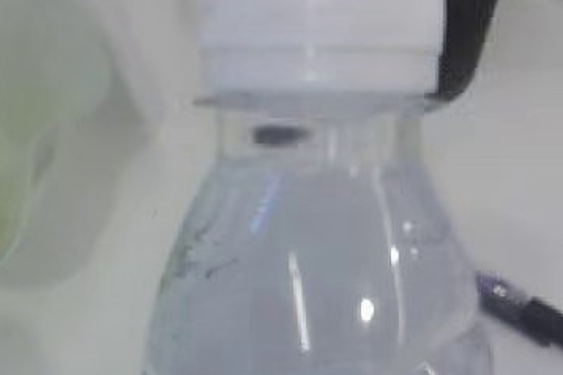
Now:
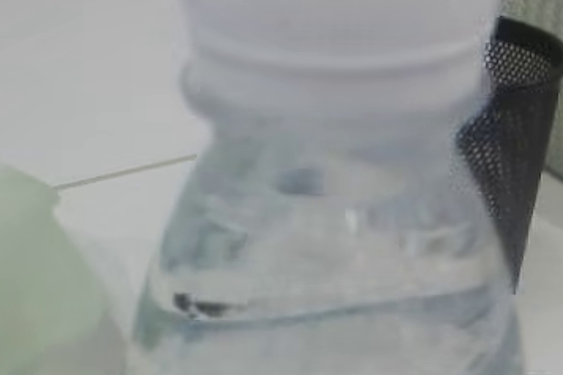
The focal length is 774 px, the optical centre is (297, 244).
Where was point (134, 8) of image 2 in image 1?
out of view
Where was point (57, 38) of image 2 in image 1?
out of view
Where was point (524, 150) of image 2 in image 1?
out of view
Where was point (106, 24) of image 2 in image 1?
out of view
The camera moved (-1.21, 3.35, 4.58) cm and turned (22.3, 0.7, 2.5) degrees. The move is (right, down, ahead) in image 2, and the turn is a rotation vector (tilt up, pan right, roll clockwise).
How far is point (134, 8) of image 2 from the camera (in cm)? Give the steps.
Match in image 1: out of view, so can't triangulate
Depth by eye ≈ 59.8 cm
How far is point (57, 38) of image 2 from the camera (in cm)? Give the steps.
Match in image 1: out of view, so can't triangulate
Depth by eye ≈ 53.8 cm
